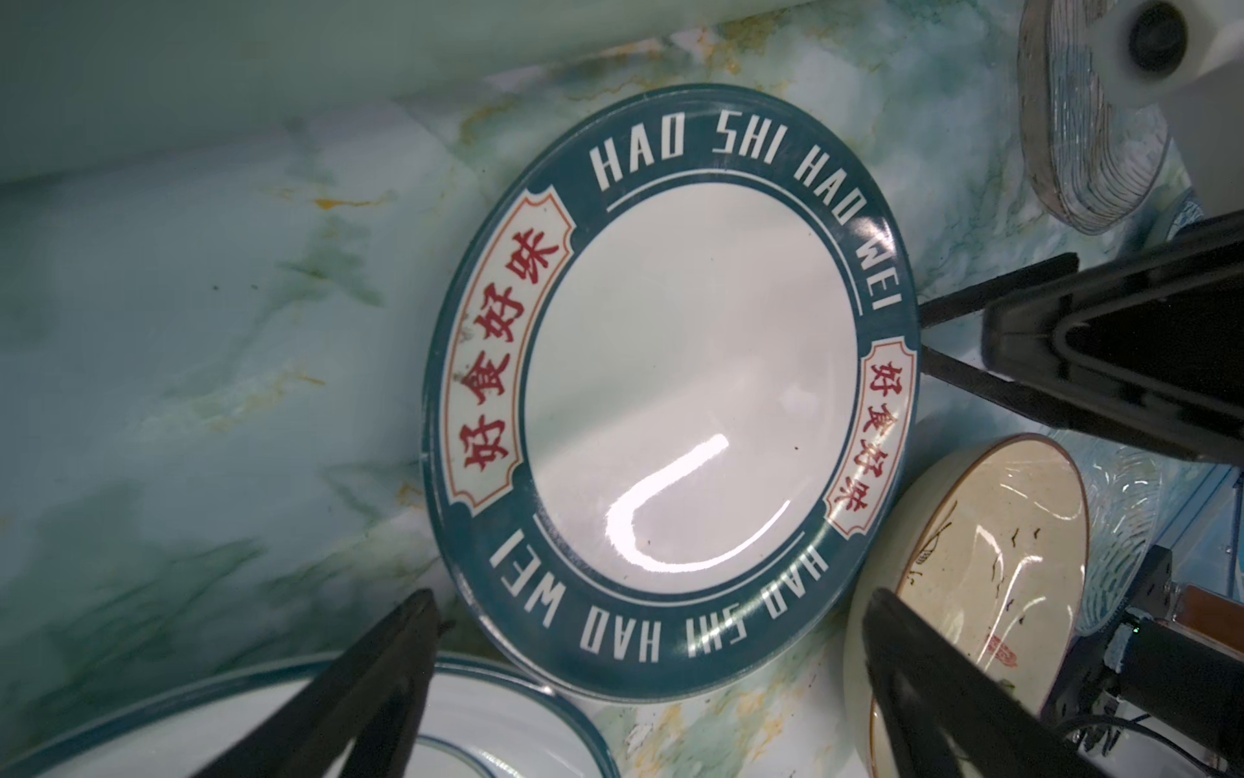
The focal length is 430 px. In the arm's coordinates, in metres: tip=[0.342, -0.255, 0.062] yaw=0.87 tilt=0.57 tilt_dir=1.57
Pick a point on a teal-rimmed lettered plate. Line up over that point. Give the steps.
Teal-rimmed lettered plate: at (678, 377)
Where the gripper would land: (580, 524)
Error right in the picture ~ 0.034 m
Error up in the picture ~ 0.040 m
Picture right, in the arm's axes = (cos(yaw), sin(yaw)) = (cos(0.87), sin(0.87)) = (0.645, 0.764)
Picture up, in the arm's axes = (-sin(yaw), cos(yaw)) = (-0.764, 0.645)
Move = error right * picture right + error up * picture up = 0.034 * (0.645, 0.764) + 0.040 * (-0.764, 0.645) = (-0.009, 0.052) m
New position = tip + move = (0.342, -0.255) + (-0.009, 0.052) = (0.333, -0.203) m
Length of the move = sqrt((-0.009)**2 + 0.052**2) = 0.053 m
Already lined up (within 0.02 m)? 0.053 >= 0.02, so no
